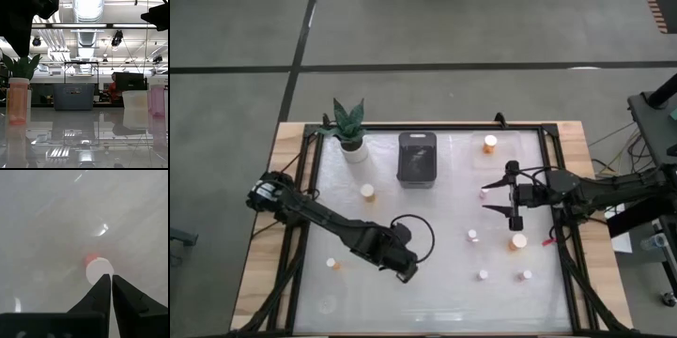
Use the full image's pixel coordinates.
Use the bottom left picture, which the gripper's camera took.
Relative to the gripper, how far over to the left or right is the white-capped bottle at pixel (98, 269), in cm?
left by 0.9
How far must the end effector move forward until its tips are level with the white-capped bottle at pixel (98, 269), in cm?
4.0
